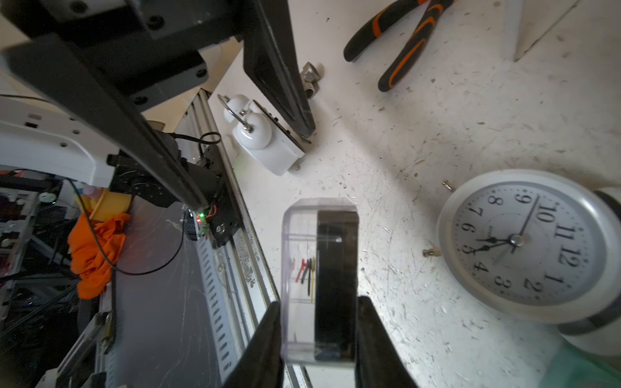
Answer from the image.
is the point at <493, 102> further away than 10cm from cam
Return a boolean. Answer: True
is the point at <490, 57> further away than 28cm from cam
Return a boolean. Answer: False
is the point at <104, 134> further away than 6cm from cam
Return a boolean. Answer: True
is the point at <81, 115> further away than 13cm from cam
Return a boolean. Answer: False
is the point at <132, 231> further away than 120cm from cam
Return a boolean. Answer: False
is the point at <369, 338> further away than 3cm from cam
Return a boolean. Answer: True
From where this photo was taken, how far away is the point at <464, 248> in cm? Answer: Approx. 14.2cm.
